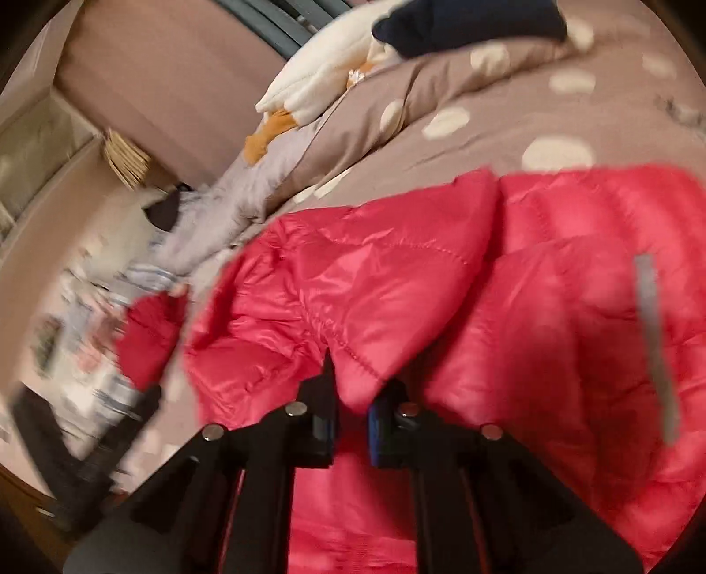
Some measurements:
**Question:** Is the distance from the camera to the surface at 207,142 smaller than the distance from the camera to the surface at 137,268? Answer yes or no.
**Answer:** No.

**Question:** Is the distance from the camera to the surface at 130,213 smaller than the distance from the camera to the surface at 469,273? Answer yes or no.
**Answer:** No.

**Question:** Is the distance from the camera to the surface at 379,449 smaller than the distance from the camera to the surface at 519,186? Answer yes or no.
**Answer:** Yes.

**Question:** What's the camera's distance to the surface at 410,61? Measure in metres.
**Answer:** 0.314 meters.

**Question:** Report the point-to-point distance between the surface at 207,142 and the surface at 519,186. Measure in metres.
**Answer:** 1.503 meters.

